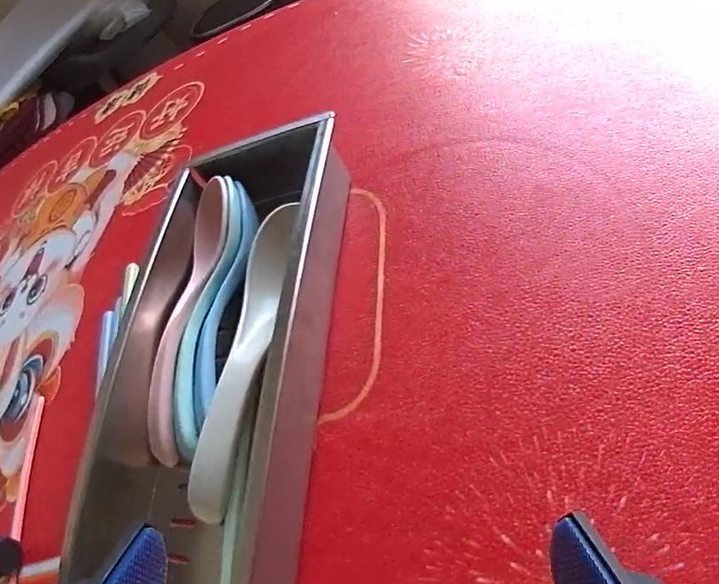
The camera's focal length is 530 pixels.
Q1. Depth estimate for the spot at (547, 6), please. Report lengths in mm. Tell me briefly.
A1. 321 mm, roughly.

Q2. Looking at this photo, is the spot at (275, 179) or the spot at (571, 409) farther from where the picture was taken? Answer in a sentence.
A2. I think the spot at (275, 179).

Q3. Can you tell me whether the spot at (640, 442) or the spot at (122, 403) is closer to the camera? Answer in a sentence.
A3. The spot at (640, 442) is closer.

